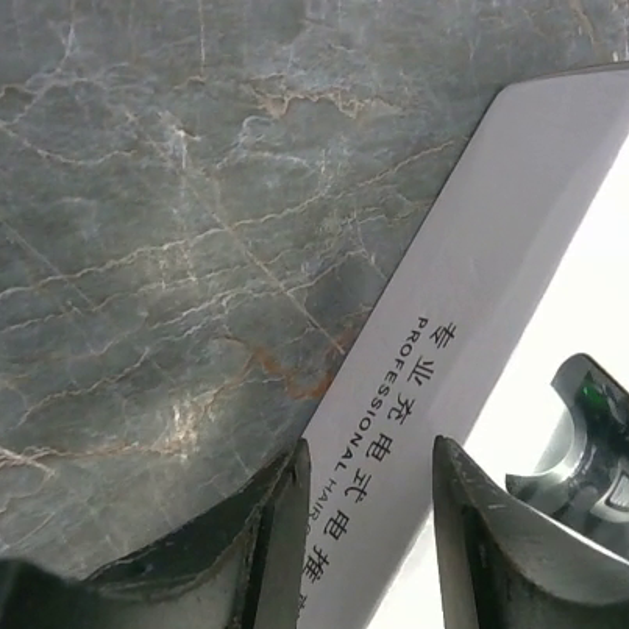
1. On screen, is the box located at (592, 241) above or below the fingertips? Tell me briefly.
The box located at (592, 241) appears above the fingertips in the photo.
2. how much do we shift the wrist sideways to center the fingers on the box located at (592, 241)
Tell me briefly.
From here, 5.8 centimeters to the right.
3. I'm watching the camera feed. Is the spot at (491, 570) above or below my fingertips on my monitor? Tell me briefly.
In the image, the spot at (491, 570) is below the fingertips.
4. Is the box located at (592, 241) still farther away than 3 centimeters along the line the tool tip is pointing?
Yes
